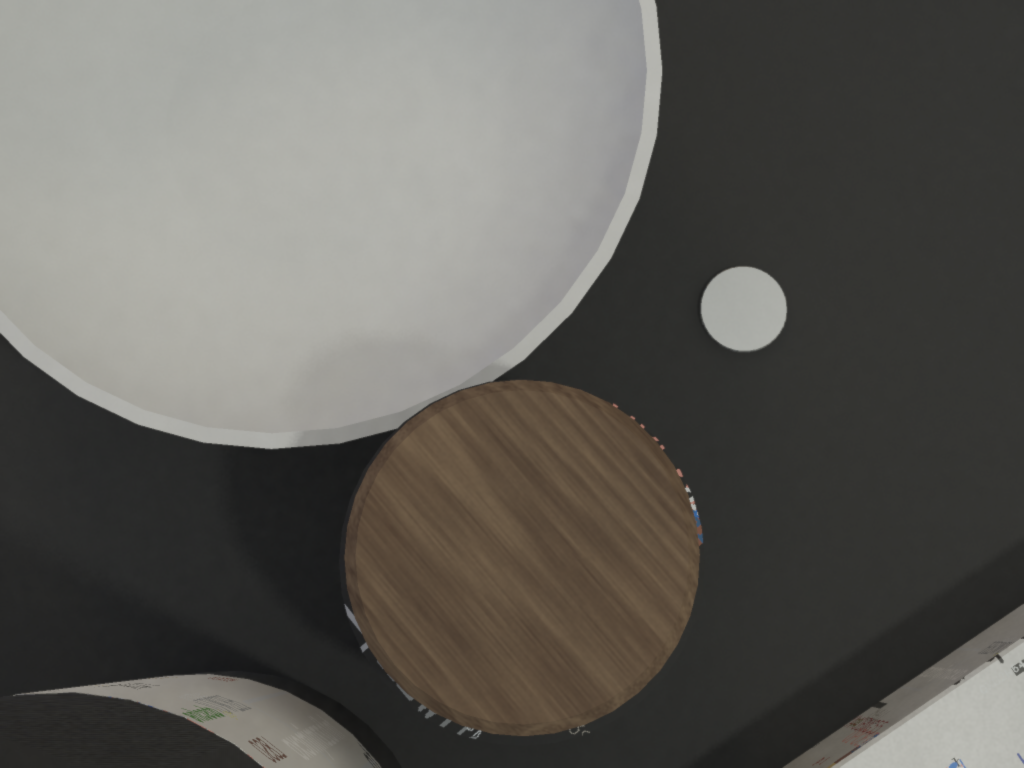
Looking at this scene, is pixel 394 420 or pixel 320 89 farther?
pixel 320 89

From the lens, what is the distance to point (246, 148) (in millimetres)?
425

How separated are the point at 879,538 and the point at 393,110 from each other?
0.464 ft

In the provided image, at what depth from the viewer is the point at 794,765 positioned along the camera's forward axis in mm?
403

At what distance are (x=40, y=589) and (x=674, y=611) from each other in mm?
162

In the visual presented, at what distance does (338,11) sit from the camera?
429mm

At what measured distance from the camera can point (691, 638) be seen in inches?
16.32

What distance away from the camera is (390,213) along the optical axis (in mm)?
423

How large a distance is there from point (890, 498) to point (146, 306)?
6.50 inches

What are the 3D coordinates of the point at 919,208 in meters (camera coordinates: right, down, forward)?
(0.090, -0.039, 0.427)

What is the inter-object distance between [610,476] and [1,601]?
0.529 ft

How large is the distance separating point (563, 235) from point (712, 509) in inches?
2.74

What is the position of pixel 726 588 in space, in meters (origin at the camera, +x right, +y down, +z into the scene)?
(0.046, 0.044, 0.416)

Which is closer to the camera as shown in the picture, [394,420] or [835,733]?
[394,420]

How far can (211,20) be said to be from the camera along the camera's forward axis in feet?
1.405

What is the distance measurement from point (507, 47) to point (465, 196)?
0.111 feet

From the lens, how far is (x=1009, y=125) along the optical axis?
1.407 feet

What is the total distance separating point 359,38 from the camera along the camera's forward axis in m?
0.428

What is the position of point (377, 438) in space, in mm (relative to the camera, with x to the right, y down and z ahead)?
(-29, 12, 420)

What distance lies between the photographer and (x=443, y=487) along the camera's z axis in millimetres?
321
